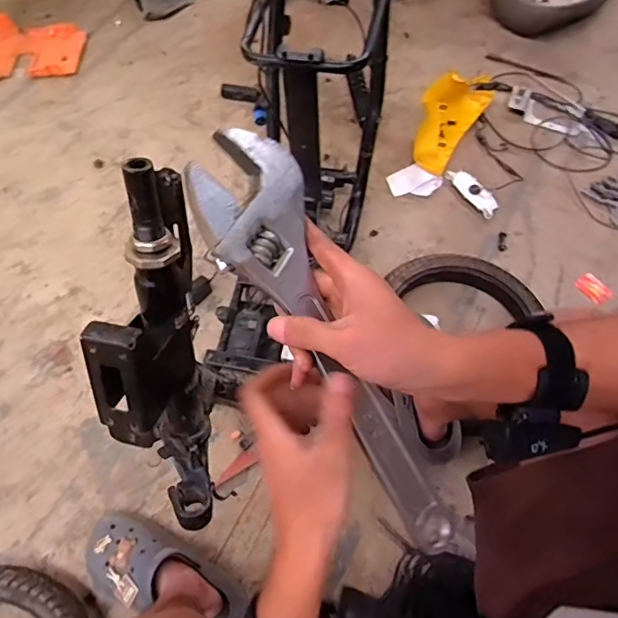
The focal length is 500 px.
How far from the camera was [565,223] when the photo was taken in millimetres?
1162

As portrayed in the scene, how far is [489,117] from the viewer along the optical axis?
52.11 inches

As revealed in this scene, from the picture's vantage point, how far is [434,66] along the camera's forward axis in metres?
1.397

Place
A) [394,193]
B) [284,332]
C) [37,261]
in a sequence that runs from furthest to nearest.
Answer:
1. [394,193]
2. [37,261]
3. [284,332]

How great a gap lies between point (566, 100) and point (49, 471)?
5.075ft

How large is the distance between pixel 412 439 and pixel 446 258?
401mm

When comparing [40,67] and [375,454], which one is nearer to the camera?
[375,454]

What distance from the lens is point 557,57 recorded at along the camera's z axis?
1475mm

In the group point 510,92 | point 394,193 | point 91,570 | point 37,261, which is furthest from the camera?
point 510,92

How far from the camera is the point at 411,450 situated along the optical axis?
831 mm

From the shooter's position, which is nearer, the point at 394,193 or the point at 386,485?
the point at 386,485

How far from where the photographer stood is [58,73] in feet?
4.503

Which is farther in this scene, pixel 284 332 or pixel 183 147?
pixel 183 147

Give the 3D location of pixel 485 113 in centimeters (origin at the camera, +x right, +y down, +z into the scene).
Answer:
(46.7, -51.9, 132.9)

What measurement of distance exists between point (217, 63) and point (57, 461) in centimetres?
107.7

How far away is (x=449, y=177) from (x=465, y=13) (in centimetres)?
66.5

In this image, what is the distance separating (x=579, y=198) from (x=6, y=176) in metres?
1.378

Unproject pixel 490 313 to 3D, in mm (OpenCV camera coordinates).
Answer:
(380, 10, 1047)

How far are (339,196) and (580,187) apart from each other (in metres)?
0.607

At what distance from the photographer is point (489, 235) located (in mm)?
1146

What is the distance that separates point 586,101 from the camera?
4.619 ft

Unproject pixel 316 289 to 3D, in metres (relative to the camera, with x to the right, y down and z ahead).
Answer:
(0.005, -0.015, 0.372)

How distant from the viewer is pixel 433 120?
1175mm
